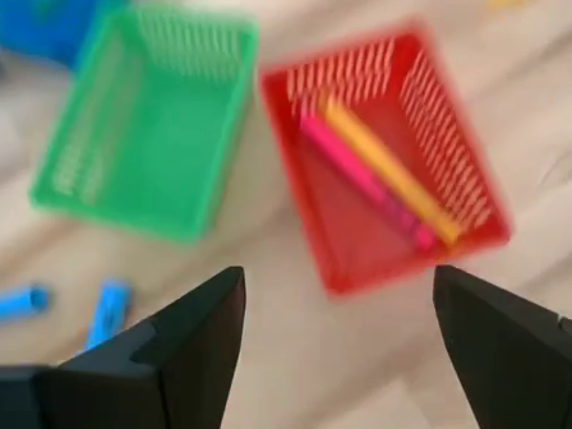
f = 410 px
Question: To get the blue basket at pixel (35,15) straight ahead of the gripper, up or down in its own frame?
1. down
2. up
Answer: 2.

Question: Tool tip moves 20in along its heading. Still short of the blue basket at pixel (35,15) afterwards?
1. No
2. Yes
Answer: 1.

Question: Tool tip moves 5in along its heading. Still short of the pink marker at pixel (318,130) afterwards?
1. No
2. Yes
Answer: 2.

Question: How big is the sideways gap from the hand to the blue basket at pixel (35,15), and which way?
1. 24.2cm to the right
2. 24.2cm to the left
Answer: 2.

